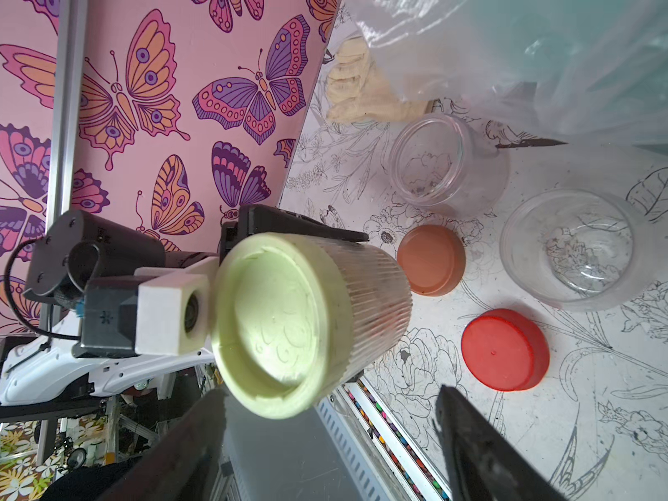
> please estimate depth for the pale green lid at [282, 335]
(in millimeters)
127 mm
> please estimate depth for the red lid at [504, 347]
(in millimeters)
262 mm
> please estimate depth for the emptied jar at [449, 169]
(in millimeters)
248 mm
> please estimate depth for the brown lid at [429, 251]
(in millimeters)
342 mm
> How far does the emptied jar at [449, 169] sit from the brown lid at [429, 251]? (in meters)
0.118 m
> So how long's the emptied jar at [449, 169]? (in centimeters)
12.9 cm
